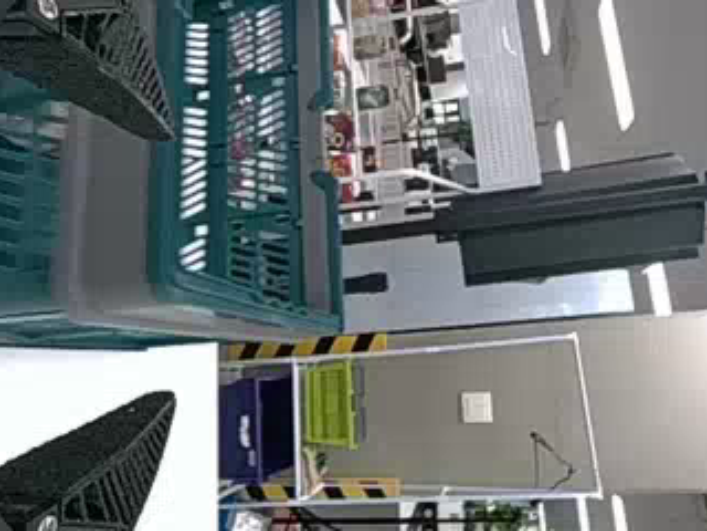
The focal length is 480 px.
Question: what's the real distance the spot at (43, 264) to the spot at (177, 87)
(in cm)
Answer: 11.2 cm

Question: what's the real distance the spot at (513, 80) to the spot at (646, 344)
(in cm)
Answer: 121.1 cm

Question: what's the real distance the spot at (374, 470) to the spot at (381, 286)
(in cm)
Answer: 89.6 cm

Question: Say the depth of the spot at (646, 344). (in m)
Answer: 1.937 m

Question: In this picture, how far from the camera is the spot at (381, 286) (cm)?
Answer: 174.3 cm

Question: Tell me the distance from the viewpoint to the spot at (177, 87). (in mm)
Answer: 251 mm

